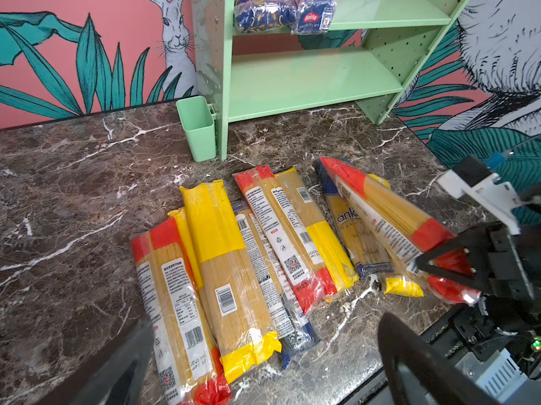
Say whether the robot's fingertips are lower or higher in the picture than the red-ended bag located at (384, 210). lower
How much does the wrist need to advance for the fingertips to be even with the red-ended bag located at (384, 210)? ~23.7cm
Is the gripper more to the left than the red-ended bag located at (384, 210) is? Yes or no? yes
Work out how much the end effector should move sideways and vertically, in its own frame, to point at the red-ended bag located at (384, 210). right 18.8cm, then down 8.7cm
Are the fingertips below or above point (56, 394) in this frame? above
